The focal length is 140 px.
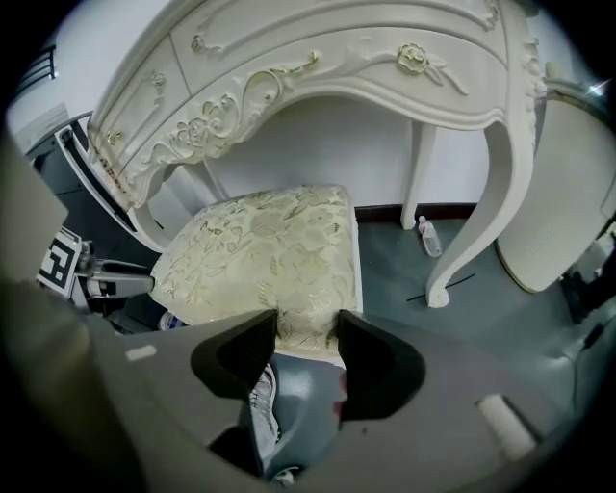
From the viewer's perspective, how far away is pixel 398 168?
487mm

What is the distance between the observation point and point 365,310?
45.7 cm

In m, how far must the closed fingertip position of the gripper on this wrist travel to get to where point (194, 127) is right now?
0.257

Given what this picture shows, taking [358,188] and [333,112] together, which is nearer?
[333,112]

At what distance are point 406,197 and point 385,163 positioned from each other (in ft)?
0.534

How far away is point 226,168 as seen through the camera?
59.7cm

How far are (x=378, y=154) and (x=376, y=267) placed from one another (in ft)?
1.440

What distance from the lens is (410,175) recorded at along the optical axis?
0.442 metres

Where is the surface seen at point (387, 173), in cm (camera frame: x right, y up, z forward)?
(32.4, 28.1, 51.7)

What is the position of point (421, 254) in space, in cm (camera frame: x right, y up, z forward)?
(48.4, -5.0, 53.0)

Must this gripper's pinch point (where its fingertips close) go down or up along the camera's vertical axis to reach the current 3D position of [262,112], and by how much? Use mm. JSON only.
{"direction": "up", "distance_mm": 200}

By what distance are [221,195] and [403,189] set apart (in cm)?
88.5

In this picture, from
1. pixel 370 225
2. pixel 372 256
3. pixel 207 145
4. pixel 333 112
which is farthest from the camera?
pixel 370 225

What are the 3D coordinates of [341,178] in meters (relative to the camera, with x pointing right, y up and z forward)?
(0.141, 0.269, 0.572)

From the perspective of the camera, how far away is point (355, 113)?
0.380 m

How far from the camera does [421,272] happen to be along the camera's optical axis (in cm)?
48.3

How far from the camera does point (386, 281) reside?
502mm

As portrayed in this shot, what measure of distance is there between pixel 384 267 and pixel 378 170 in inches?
15.26

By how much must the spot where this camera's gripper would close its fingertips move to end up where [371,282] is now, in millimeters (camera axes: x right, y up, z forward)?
(248, -97, 410)

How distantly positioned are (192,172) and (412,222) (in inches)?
40.88

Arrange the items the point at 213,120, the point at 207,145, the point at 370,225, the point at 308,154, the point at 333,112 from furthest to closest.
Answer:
the point at 370,225 → the point at 308,154 → the point at 333,112 → the point at 207,145 → the point at 213,120

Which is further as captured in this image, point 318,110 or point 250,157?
point 250,157

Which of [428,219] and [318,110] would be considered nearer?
[318,110]

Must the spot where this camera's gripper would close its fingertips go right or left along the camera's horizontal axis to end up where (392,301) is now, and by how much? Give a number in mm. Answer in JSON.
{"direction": "right", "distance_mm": 303}

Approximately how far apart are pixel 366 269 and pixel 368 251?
8.9 cm

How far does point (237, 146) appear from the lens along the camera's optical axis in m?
0.518

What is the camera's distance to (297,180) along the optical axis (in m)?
0.608
